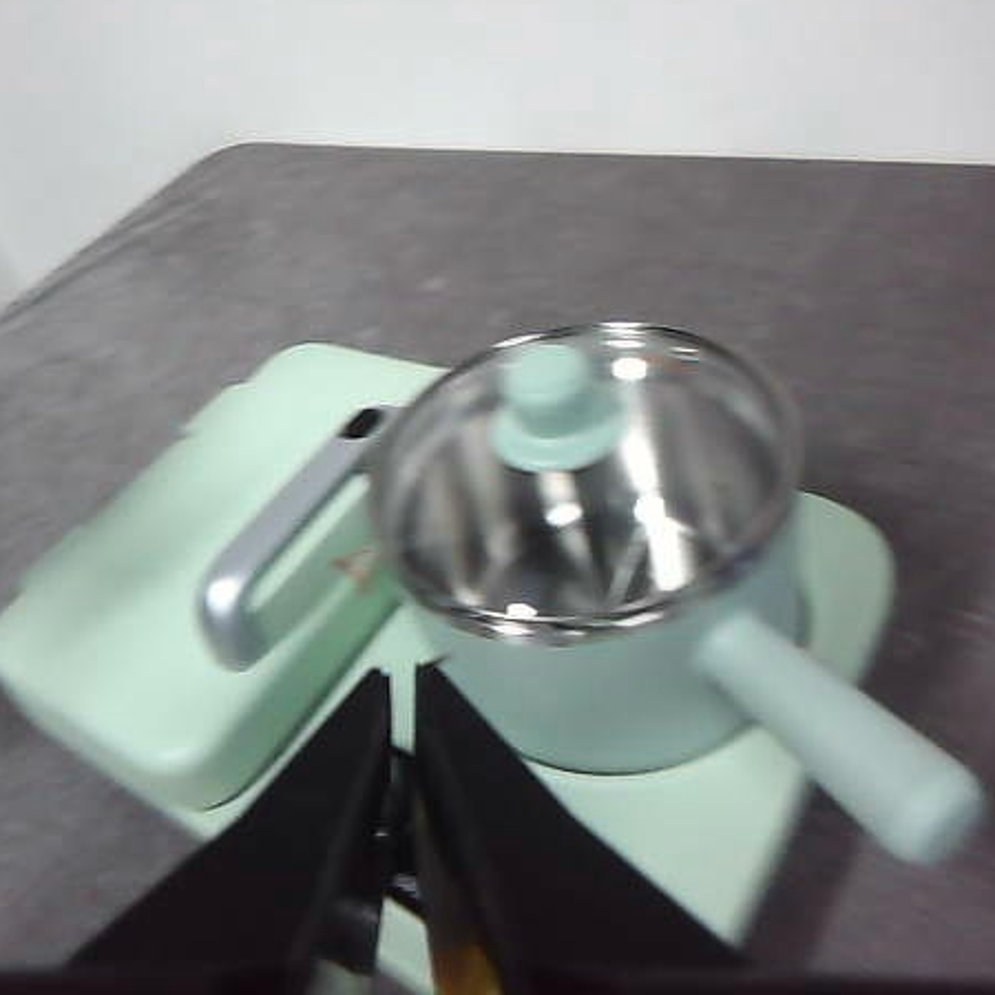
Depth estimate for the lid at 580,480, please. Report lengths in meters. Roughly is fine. Roughly 0.36 meters
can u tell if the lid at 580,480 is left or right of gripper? Right
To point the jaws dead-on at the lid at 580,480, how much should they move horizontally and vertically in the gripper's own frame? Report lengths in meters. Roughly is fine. 0.07 meters right; 0.06 meters down
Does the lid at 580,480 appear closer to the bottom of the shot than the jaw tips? No
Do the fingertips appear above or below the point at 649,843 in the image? Above
